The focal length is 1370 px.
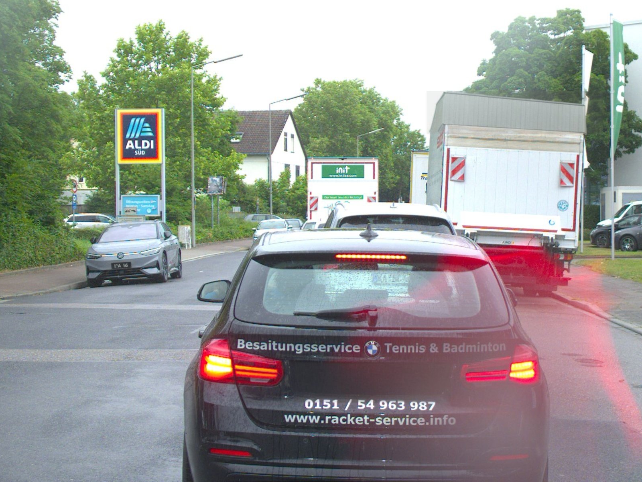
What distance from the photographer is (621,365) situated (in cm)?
1458

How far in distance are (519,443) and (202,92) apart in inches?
2627

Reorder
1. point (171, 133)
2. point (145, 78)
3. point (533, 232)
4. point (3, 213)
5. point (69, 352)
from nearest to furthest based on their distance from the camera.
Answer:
1. point (69, 352)
2. point (533, 232)
3. point (3, 213)
4. point (171, 133)
5. point (145, 78)

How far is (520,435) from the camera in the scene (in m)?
5.91

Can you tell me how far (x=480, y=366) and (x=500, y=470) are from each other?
1.53ft

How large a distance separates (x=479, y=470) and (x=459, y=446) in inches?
6.6

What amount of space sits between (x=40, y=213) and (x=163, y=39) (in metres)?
37.2

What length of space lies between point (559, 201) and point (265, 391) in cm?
1958

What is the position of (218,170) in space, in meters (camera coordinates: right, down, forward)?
(-5.50, -3.74, 73.75)

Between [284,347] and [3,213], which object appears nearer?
[284,347]

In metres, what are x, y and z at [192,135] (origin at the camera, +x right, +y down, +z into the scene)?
(-6.88, -5.57, 73.56)

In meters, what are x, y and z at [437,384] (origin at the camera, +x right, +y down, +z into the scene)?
(0.51, 0.62, 5.99)

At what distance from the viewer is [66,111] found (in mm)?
39246

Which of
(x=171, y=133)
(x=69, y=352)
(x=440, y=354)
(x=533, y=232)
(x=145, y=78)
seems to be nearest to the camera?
(x=440, y=354)

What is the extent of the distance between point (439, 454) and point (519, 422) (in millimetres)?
384

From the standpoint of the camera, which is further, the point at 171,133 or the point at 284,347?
the point at 171,133

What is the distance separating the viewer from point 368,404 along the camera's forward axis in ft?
19.9

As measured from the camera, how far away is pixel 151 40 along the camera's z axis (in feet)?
243

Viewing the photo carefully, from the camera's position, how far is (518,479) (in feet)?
19.5

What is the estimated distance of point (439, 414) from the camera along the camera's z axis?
5.95 m

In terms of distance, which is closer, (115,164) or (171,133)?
(171,133)

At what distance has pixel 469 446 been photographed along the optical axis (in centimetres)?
602

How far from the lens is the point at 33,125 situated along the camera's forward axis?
40.4 metres
